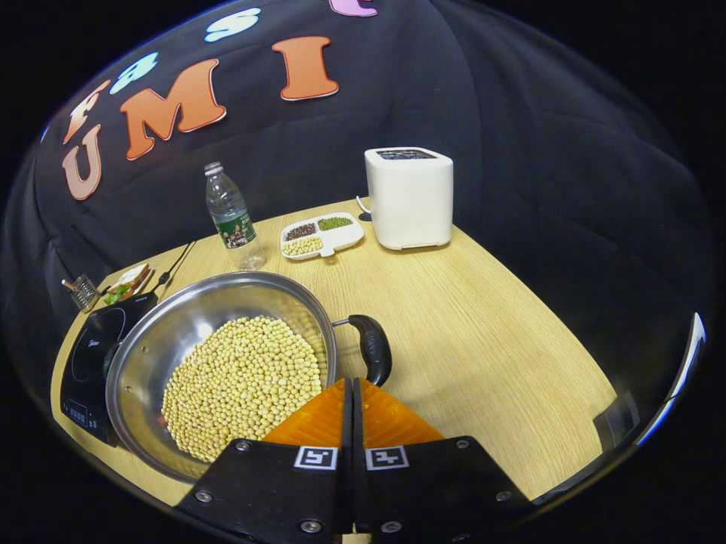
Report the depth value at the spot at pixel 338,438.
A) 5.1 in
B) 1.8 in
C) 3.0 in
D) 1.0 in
C)
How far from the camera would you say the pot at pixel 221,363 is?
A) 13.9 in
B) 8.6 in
B)
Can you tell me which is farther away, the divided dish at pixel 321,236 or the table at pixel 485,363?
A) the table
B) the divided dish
B)
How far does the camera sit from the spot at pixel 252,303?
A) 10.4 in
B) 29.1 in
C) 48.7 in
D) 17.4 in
A)
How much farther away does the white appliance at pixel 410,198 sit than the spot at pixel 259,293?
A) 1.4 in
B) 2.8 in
B)
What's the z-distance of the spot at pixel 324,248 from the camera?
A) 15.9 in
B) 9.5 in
A)
